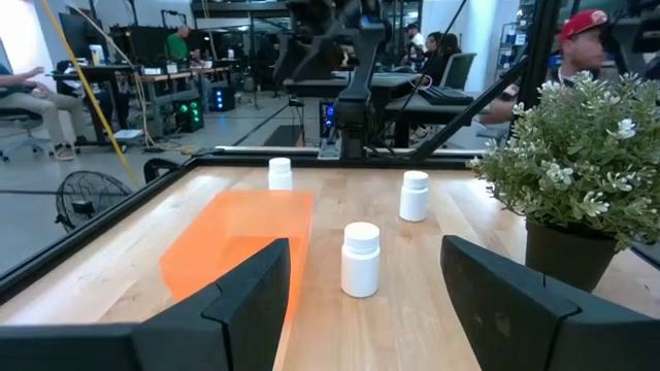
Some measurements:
[request] Using the camera on the wrist, should the hand be nudged up or down to point right at the basket @ (239, 247)? Tell me briefly.
[reply] In the camera picture, the vertical way to aim at the basket @ (239, 247) is down.
[request] Is the gripper going to be short of the basket @ (239, 247) even after moving 18 centimetres in the direction it points?
[reply] Yep
[request] Is the target, the basket @ (239, 247), left or right of where the fingers are? Tell me briefly.
[reply] In the photo, the basket @ (239, 247) is found to the left of the gripper.
